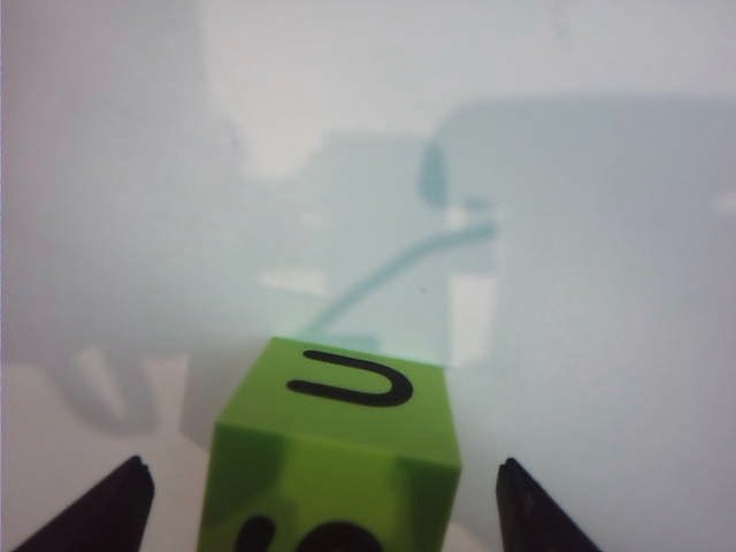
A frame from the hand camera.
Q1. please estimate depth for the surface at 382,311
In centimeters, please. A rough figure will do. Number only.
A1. 15

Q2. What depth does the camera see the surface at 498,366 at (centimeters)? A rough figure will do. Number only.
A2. 15

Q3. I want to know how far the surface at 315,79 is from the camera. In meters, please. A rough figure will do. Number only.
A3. 0.13

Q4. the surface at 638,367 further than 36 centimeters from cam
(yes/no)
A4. No.

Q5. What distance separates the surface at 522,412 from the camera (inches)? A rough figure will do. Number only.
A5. 6

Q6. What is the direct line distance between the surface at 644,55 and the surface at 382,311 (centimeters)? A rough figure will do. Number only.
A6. 9

